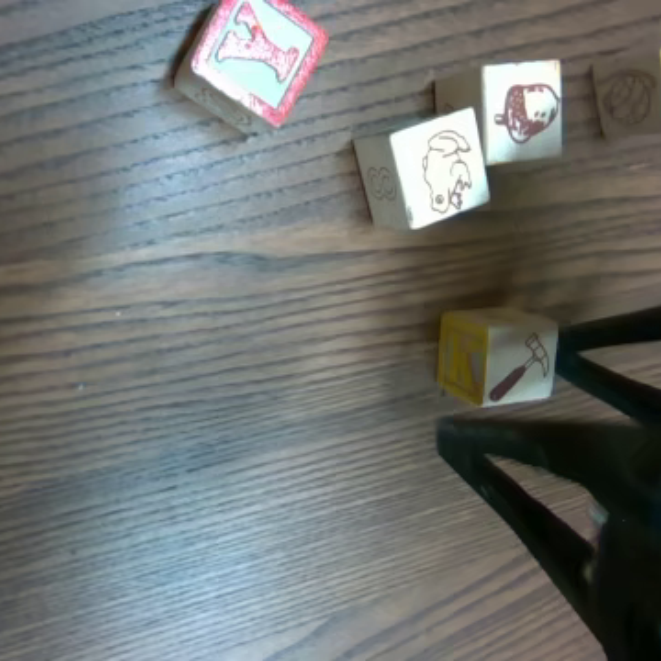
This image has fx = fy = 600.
The forward distance from the fingertips along the gripper's axis to the hammer block near (500,340) is 0.113 metres.
Compared with the jaws, the hammer block near (500,340) is off to the right.
